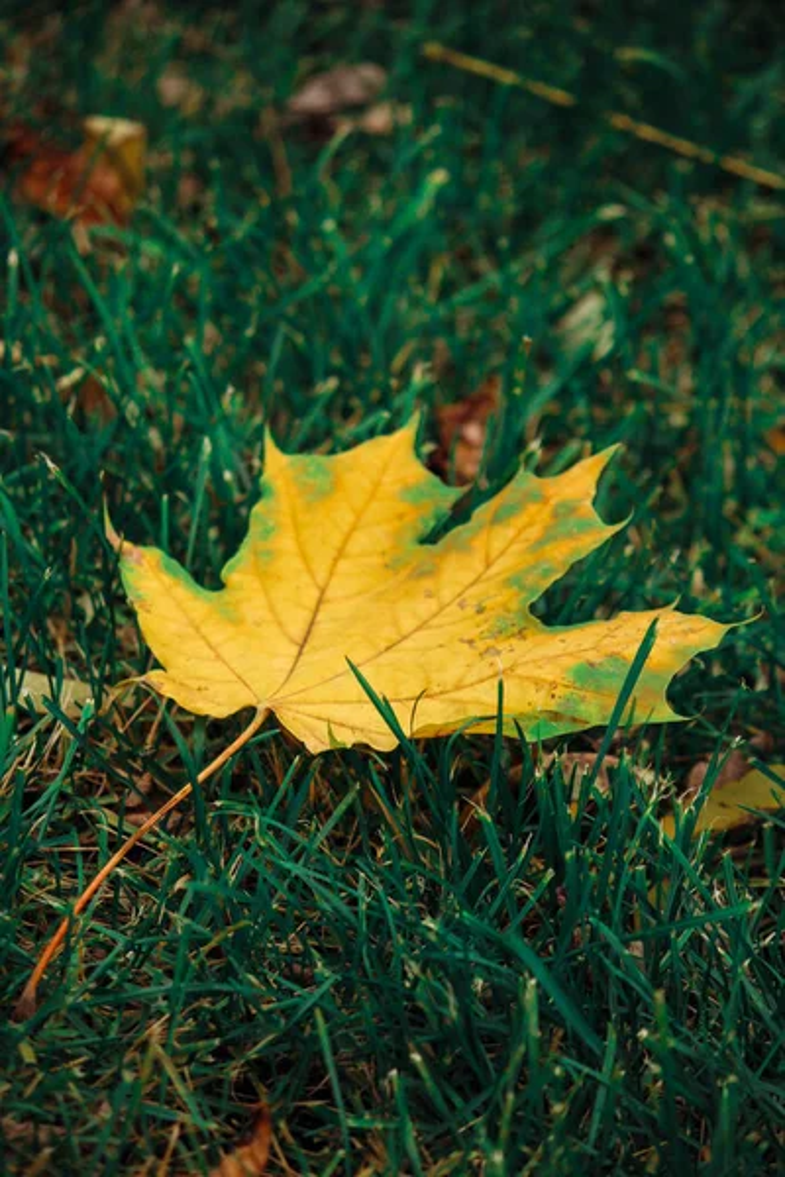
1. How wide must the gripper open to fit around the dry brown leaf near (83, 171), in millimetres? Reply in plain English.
The width across the dry brown leaf near (83, 171) works out to 45 mm.
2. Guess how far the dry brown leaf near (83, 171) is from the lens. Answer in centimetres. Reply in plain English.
Looking through the camera, the dry brown leaf near (83, 171) is about 76.4 cm away.
